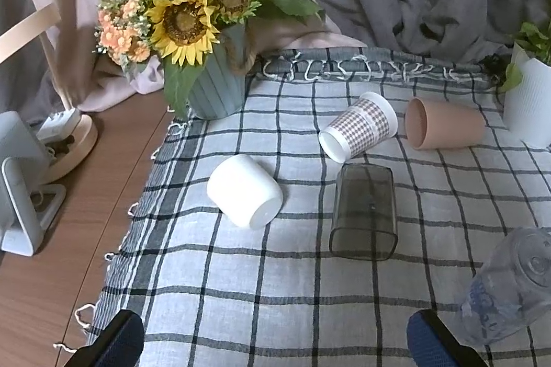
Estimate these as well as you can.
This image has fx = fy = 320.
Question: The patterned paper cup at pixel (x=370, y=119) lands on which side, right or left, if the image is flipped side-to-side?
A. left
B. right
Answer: A

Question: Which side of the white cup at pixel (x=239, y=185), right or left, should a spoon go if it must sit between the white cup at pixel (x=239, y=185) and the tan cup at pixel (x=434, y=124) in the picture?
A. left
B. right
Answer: B

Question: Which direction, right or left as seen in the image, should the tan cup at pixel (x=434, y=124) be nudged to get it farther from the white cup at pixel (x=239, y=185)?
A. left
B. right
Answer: B

